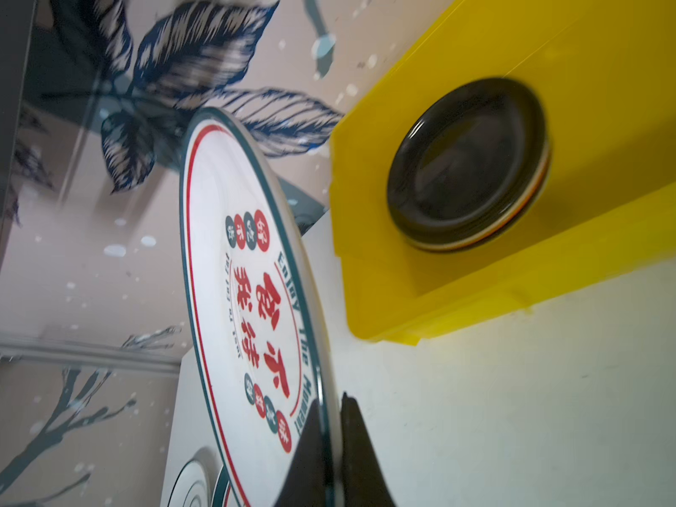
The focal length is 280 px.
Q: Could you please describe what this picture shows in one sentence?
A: A dark gripper holds a white plate with red and dark green decoration above a white surface, next to a yellow bin with dark round dishware inside and in front of a wall patterned with leaves and branches.
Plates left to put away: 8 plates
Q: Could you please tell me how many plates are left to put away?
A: 8 plates
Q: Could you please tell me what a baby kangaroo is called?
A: A joey
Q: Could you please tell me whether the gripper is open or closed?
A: Closed on a plate
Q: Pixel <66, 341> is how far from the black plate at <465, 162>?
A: 87 cm
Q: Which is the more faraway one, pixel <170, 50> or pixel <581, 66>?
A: pixel <170, 50>
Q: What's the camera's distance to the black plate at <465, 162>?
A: 26 cm
